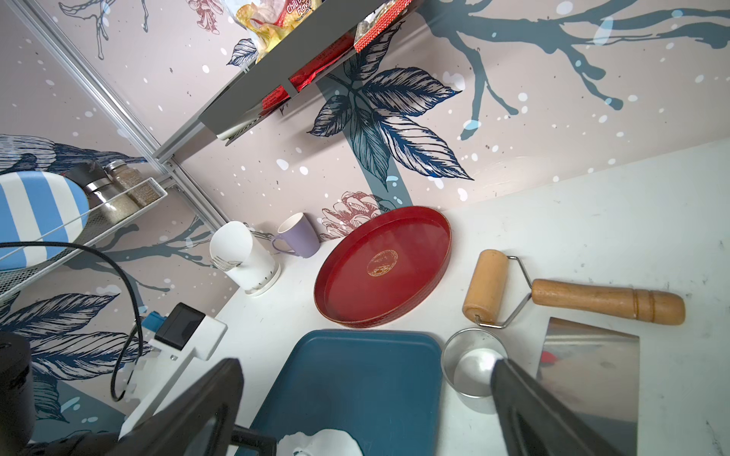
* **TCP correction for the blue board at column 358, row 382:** 0.012 metres left and 0.245 metres down
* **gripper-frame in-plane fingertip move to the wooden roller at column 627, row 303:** 0.249 metres right and 0.084 metres down
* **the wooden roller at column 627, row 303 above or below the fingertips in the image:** above
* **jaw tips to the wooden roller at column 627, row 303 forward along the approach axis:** 0.128 metres
